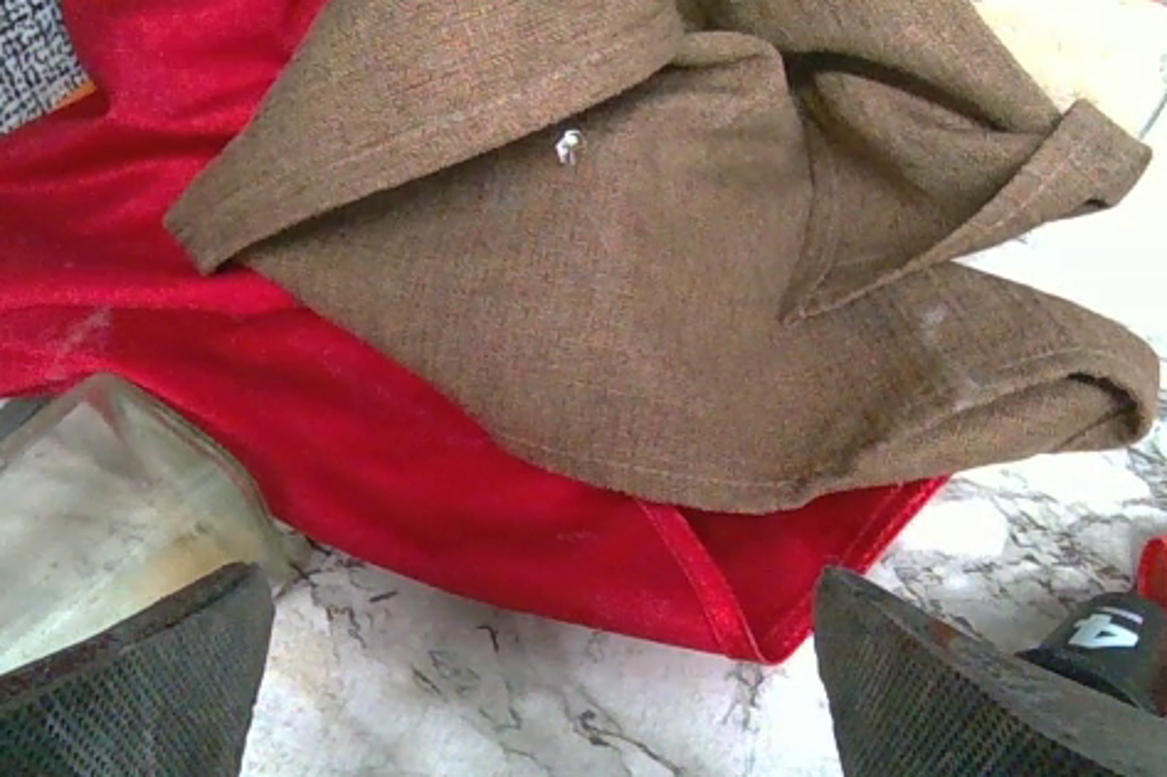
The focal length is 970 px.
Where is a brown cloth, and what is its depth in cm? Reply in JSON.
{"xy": [632, 151], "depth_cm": 23.9}
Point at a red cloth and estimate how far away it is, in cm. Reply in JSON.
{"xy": [40, 279], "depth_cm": 24.8}
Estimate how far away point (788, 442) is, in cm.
25.3
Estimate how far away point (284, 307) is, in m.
0.261
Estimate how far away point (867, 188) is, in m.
0.286
